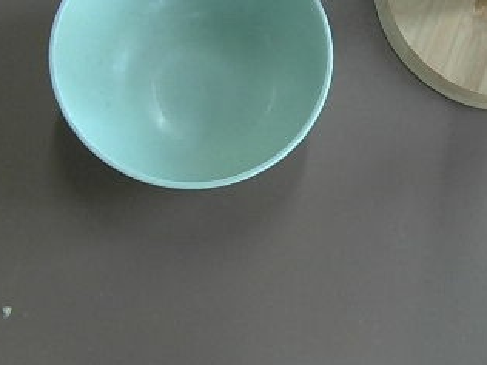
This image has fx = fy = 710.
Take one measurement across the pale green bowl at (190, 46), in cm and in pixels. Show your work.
Real size ≈ 13.3 cm
Edge pixels: (50, 56), (332, 56)
Size in pixels = 332 - 50 = 282 px
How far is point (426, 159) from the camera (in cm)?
40.7
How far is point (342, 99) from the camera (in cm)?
40.8
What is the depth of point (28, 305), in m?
0.369
